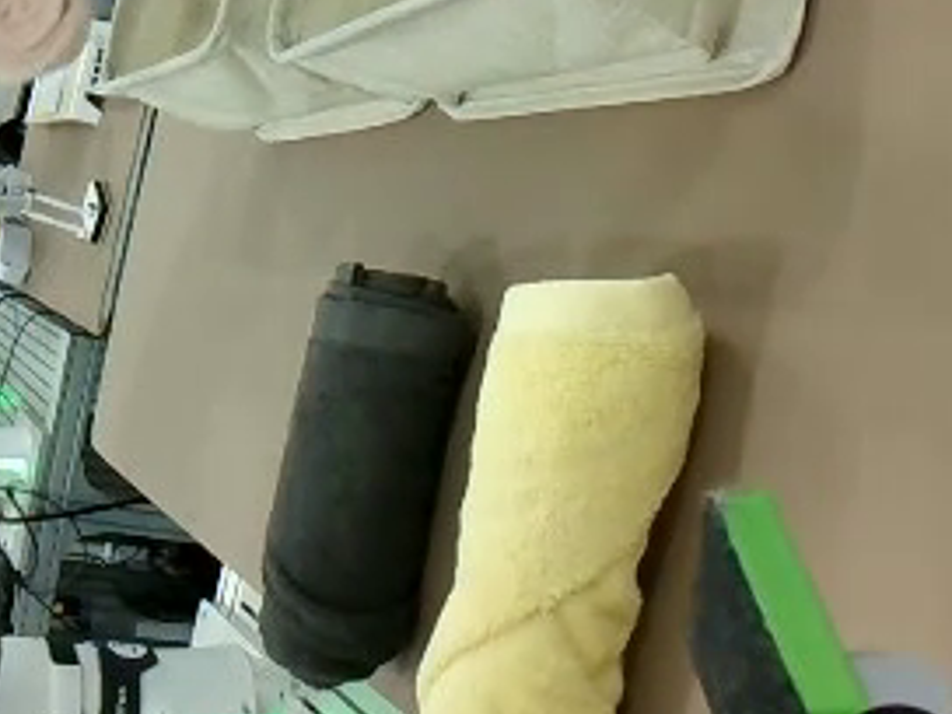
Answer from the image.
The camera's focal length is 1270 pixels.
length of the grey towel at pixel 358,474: 213 millimeters
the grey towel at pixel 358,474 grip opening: 80 millimeters
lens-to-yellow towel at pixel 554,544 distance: 440 millimeters
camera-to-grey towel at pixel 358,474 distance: 595 millimeters
